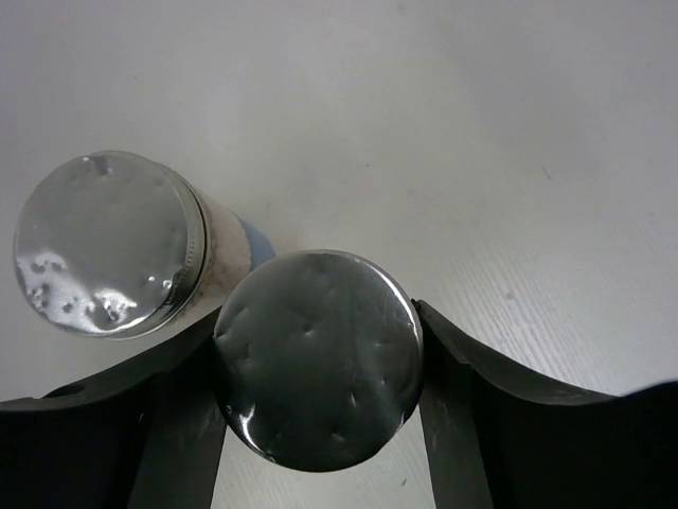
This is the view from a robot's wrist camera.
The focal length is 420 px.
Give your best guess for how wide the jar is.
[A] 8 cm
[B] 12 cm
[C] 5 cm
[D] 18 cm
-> C
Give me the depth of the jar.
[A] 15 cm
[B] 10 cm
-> B
